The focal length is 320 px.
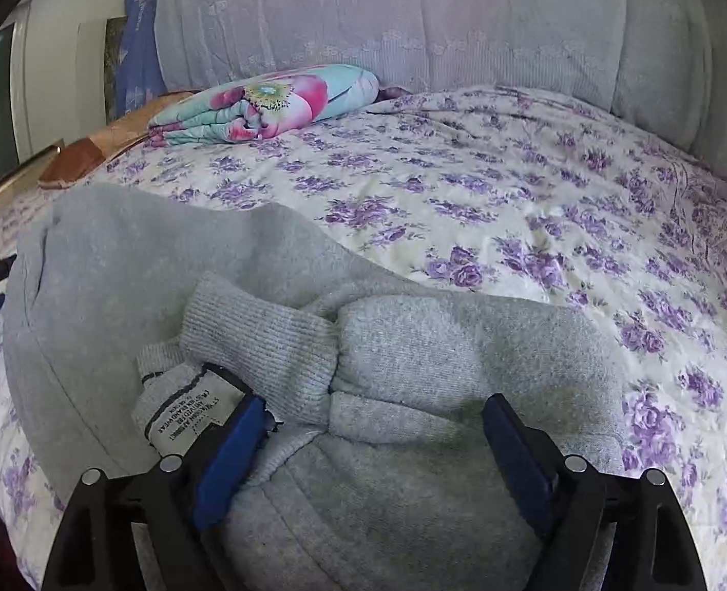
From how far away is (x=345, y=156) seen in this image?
16.62 inches

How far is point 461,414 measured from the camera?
10.8cm

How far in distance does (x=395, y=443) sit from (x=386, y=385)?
2.1 cm

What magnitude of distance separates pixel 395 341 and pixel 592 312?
6.92 inches

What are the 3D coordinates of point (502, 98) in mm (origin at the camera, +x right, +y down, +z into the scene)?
(292, -430, 538)

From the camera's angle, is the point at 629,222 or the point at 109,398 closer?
the point at 109,398

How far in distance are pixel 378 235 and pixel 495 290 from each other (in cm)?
10.1

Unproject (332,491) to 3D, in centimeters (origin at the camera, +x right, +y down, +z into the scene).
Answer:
(-1.1, 6.5, 9.1)

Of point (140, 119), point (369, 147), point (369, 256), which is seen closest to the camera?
point (369, 256)

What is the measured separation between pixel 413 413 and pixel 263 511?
0.063m

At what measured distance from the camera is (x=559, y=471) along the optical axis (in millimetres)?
61

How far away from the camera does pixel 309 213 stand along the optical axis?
0.944 feet

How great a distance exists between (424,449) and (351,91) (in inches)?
28.83

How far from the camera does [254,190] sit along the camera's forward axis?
0.330 metres

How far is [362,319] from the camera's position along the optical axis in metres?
0.117

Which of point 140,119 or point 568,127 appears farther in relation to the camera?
point 140,119

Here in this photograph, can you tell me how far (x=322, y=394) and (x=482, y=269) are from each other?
6.16 inches

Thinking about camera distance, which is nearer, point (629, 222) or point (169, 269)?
point (169, 269)

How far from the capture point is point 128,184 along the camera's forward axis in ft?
1.219

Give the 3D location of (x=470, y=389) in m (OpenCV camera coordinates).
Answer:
(0.040, 0.035, 0.111)

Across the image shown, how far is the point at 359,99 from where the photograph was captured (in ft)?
2.123

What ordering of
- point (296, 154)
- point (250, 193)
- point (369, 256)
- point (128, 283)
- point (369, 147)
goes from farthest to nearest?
point (369, 147), point (296, 154), point (250, 193), point (369, 256), point (128, 283)

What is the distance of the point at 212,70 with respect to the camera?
2.632ft
